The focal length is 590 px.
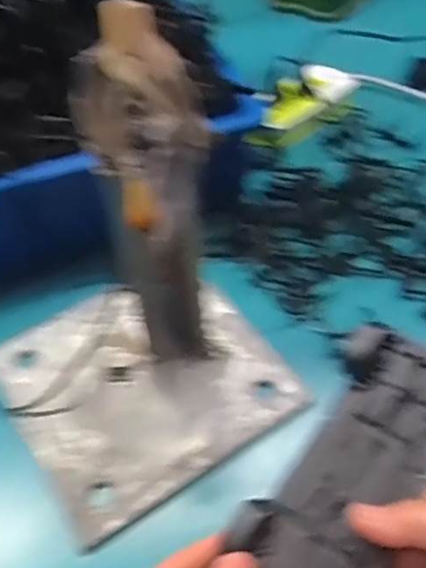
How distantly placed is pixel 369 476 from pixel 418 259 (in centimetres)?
26.2

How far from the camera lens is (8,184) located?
48.8cm

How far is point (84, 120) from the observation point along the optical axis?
32.0cm

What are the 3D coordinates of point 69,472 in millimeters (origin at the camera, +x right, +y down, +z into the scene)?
(-103, 136, 424)

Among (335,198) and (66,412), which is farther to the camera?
(335,198)

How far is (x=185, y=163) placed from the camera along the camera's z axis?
32.4cm

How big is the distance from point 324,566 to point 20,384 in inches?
11.37

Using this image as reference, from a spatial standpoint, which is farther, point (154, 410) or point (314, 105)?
point (314, 105)

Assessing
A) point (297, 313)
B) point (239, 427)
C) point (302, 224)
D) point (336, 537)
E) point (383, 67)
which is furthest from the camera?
point (383, 67)

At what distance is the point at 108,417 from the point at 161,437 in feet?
0.145

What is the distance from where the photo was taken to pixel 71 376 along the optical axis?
0.467 meters

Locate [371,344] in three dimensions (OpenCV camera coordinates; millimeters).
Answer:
(95, 36, 352)

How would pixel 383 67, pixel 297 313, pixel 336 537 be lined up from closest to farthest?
pixel 336 537 < pixel 297 313 < pixel 383 67

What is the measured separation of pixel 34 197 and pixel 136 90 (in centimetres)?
25.2

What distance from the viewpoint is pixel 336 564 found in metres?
0.303

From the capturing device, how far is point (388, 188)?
0.593 meters

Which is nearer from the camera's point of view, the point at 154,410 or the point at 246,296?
the point at 154,410

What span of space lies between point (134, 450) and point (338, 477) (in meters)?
0.164

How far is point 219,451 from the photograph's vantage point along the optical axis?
427 mm

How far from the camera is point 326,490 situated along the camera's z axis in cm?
33.0

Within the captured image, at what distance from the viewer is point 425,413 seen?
33.5 cm

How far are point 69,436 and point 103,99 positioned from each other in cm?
25.6

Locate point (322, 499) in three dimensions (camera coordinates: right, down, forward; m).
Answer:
(0.061, 0.121, 0.329)
